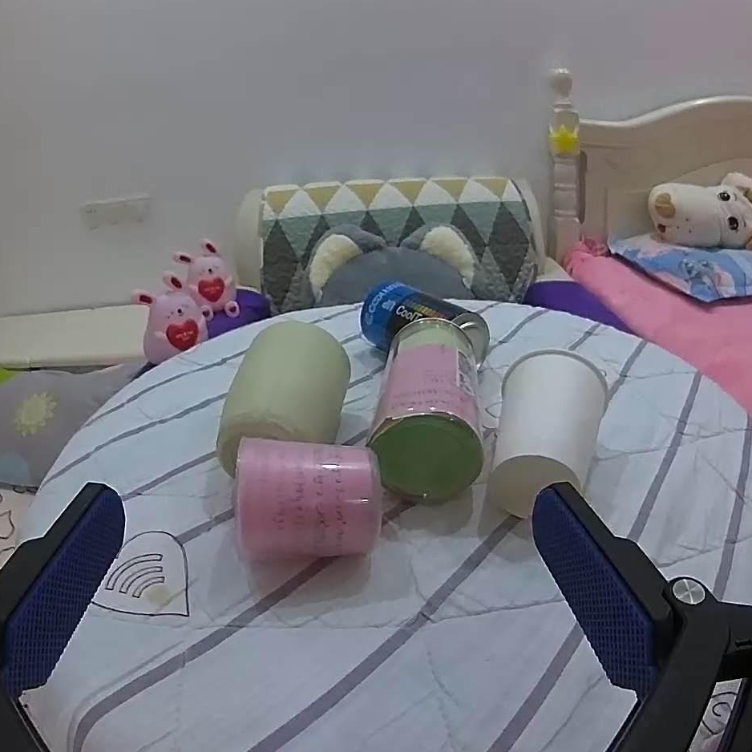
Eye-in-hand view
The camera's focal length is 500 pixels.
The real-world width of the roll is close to 0.07 meters.
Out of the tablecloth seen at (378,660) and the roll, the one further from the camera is the roll.
